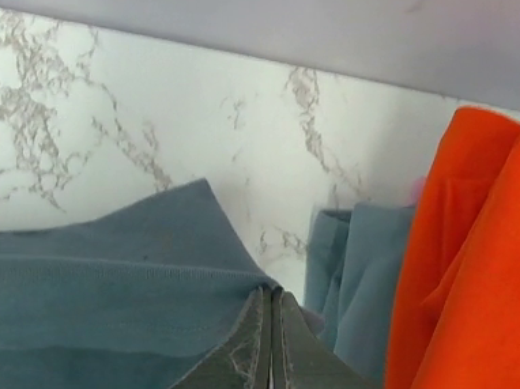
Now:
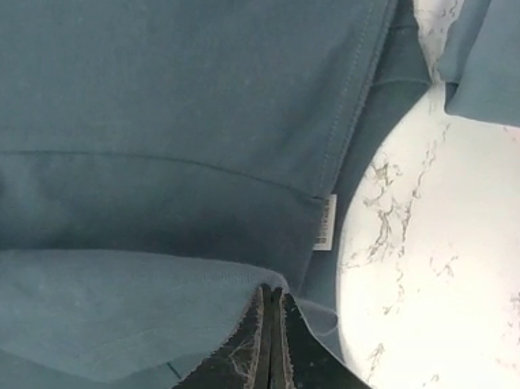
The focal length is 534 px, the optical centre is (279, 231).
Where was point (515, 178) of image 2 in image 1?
out of view
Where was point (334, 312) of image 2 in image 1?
out of view
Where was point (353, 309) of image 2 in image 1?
out of view
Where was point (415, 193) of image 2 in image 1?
out of view
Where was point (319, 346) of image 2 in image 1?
on the gripper
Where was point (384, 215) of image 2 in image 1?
out of view
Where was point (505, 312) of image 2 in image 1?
out of view
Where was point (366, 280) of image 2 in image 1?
out of view
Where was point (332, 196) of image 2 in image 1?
out of view
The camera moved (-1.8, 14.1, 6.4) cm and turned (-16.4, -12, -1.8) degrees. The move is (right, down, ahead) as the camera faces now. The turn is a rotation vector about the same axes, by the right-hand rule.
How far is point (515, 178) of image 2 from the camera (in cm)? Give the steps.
Match in image 1: out of view, so can't triangulate
Depth by eye ≈ 24.8 cm
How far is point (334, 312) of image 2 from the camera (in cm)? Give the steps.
Match in image 1: out of view, so can't triangulate
Depth by eye ≈ 25.1 cm
